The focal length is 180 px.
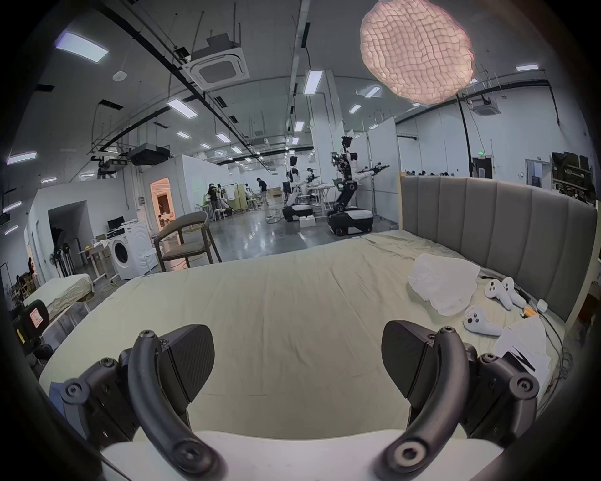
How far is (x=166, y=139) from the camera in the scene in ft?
17.26

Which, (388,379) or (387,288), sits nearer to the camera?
(388,379)

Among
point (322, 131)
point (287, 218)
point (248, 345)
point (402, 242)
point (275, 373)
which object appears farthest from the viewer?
point (322, 131)

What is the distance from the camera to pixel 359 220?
2.56 meters

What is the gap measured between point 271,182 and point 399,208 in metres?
7.14

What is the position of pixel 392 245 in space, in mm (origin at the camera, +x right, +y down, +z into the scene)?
(486, 21, 863)

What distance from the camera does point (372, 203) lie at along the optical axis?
11.432 ft

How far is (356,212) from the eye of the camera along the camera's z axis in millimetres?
2607

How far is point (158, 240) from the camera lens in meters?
1.43

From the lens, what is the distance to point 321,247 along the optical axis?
1.01m

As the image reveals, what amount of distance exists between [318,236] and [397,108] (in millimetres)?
8011

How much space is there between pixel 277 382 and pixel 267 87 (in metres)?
7.57

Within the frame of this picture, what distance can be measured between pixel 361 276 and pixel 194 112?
17.839 ft

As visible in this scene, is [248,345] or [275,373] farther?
[248,345]

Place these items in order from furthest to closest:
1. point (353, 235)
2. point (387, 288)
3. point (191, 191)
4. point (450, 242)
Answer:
point (191, 191)
point (353, 235)
point (450, 242)
point (387, 288)

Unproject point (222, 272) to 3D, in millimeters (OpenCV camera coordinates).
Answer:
(-410, 163, 861)

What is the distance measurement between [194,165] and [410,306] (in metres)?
8.36

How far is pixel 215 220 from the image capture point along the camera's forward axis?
6455 mm

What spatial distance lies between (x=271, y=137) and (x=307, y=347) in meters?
8.76

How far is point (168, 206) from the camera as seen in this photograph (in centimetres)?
617.8

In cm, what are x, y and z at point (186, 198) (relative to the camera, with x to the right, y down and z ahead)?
(-453.9, -169.4, 602.6)

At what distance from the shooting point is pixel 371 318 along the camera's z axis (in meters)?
0.43

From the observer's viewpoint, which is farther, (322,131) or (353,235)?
(322,131)
